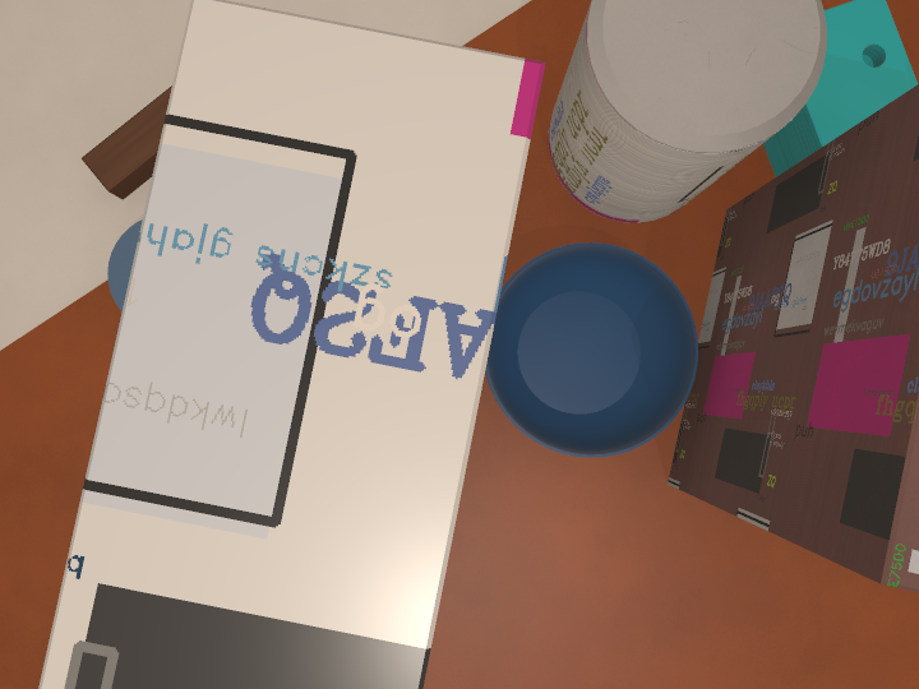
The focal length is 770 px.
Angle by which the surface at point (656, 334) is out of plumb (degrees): 44°
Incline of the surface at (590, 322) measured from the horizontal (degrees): 0°
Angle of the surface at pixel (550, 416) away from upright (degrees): 50°
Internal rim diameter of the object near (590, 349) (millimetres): 82 millimetres
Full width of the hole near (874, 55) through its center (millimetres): 9 millimetres
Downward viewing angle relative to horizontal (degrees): 87°
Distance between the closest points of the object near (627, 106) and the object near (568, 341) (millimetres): 18 millimetres
